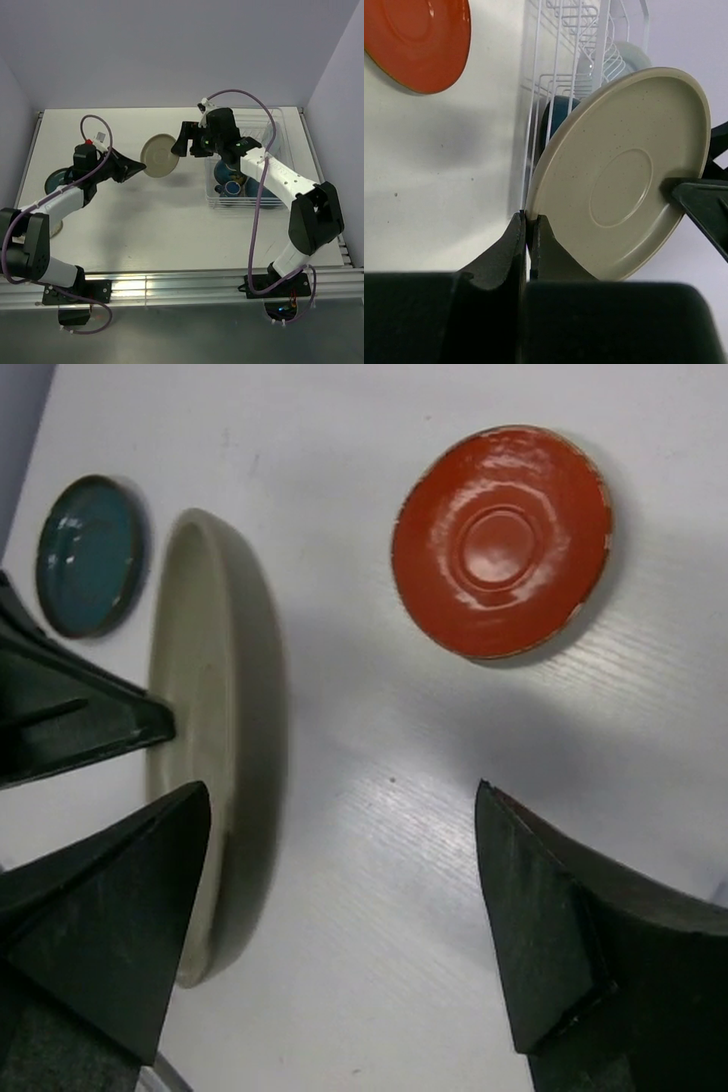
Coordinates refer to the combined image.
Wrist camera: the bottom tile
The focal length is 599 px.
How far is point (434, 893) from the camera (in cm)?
33.8
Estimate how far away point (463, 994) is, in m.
0.326
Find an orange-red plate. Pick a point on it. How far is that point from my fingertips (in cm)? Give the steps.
Where the fingertips would meet: at (339, 798), depth ≈ 14.9 cm
Orange-red plate: at (503, 539), depth ≈ 31.5 cm
Forward = object depth - fingertip depth = 31.5 - 14.9 = 16.6 cm
Right of the fingertips ≈ 8.1 cm
Down from the fingertips ≈ -11.7 cm
Distance = √(forward² + right² + down²) = √(16.6² + 8.1² + (-11.7)²) = 21.9 cm
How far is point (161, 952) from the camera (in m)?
0.116
